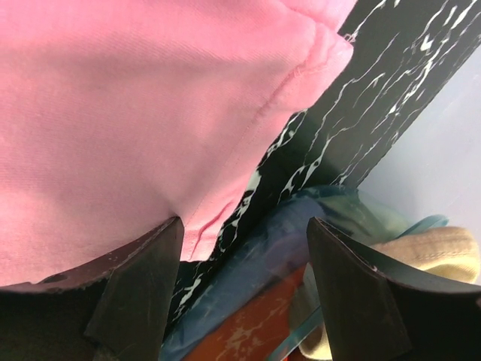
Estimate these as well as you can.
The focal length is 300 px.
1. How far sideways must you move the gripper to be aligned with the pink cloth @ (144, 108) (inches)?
1.2in to the left.
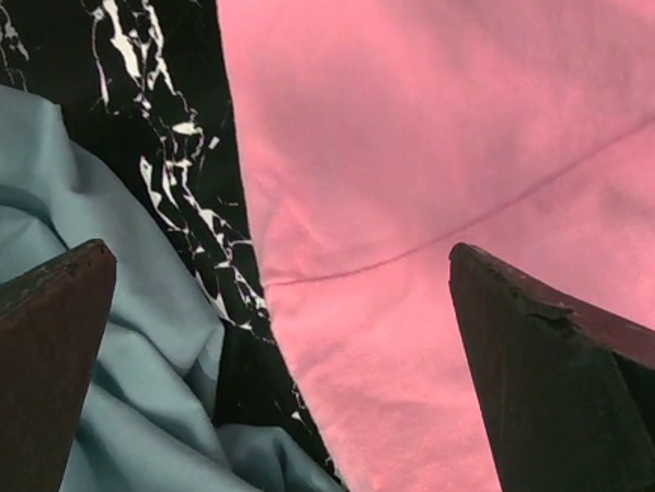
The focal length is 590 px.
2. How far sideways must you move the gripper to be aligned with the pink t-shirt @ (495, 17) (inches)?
2.2in to the right.
